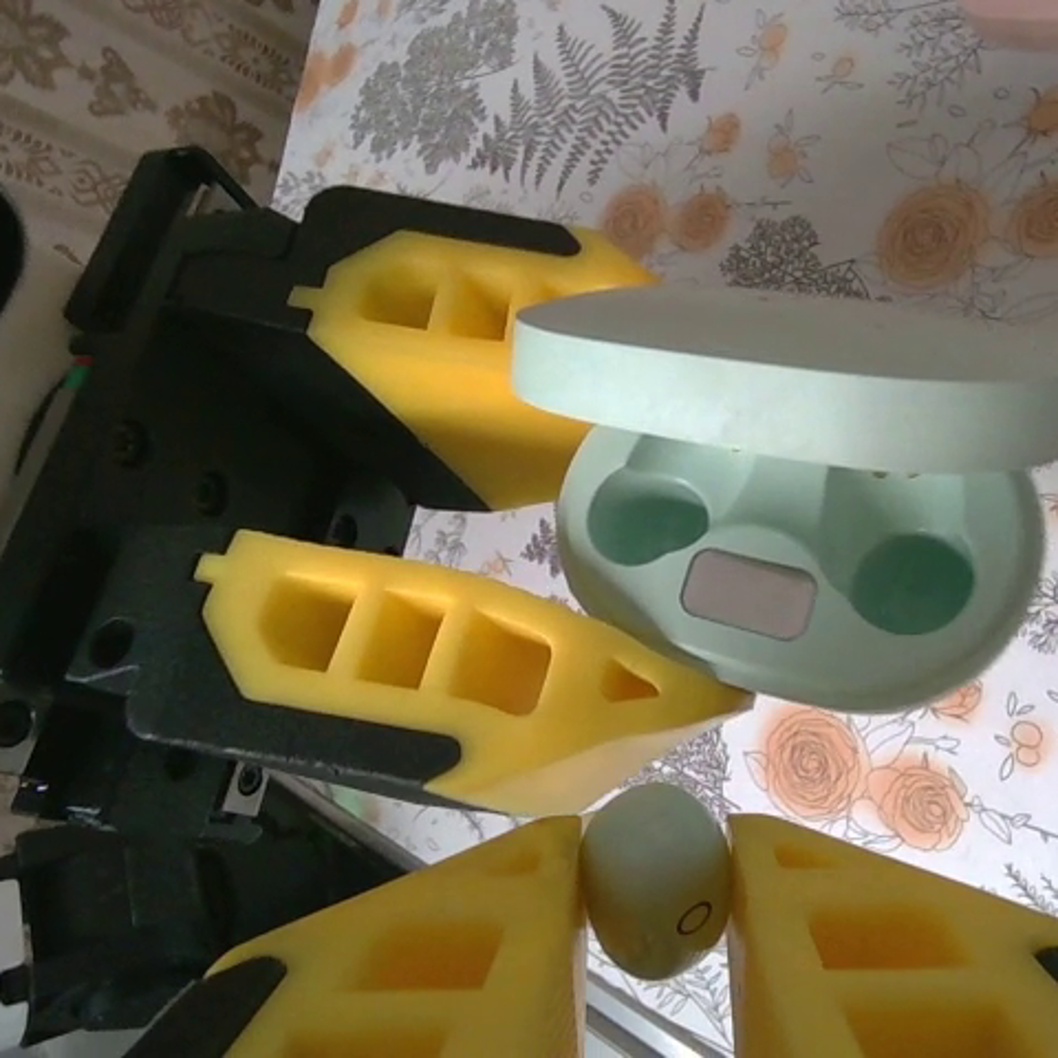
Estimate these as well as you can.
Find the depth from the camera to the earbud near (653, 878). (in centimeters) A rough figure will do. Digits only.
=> 8
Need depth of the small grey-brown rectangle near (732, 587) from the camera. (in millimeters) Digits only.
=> 100
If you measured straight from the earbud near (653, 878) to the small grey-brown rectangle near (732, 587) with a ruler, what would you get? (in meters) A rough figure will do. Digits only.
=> 0.03
